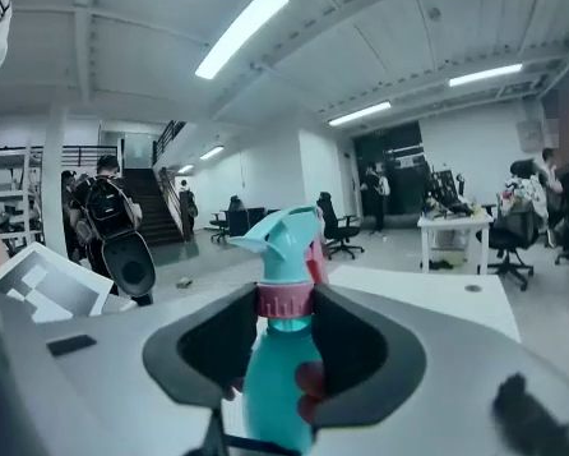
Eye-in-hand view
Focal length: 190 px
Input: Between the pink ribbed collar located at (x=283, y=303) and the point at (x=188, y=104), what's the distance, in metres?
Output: 3.996 metres
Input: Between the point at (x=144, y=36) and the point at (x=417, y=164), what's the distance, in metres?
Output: 5.938 metres
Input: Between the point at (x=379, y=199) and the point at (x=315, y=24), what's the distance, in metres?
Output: 4.396 metres
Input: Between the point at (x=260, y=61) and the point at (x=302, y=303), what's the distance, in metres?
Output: 2.968 metres
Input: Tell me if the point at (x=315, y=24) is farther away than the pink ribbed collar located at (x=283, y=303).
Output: yes
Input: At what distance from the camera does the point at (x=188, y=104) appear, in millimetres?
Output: 2858 millimetres
